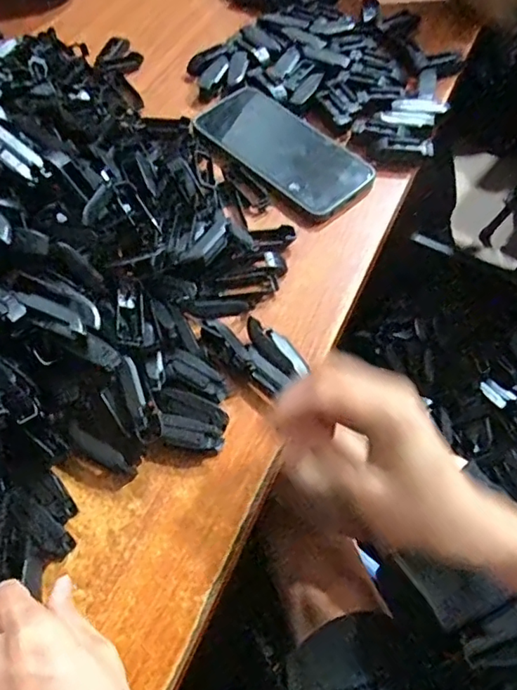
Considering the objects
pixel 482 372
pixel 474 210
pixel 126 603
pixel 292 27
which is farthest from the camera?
pixel 474 210

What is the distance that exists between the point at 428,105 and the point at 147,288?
0.320 meters

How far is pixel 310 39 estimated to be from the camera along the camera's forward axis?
565mm

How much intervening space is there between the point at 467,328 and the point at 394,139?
400 millimetres

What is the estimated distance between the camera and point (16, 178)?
357mm

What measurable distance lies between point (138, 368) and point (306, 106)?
316mm

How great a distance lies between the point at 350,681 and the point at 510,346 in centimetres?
54.3

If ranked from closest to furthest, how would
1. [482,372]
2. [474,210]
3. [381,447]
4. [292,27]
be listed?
[381,447], [292,27], [482,372], [474,210]

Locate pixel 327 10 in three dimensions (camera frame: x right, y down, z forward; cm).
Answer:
(7.5, -36.2, 59.2)

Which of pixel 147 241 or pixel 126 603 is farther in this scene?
pixel 147 241

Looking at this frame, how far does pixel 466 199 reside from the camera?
1.340 meters

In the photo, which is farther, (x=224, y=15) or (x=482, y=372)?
(x=482, y=372)

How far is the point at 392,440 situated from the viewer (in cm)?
26.4

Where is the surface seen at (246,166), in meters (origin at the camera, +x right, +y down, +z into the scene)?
(-0.011, -0.155, 0.476)

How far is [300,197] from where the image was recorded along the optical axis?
45.6 cm

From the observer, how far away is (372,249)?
438mm

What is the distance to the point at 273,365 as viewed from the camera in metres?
0.364

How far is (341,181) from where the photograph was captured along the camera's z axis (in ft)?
1.531

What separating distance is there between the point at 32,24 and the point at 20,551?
571mm

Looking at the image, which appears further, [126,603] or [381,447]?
[126,603]

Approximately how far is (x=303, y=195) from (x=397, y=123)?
0.123 meters

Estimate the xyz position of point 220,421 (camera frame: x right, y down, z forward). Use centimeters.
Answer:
(-2.5, 5.0, 35.9)

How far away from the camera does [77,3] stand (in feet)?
2.089
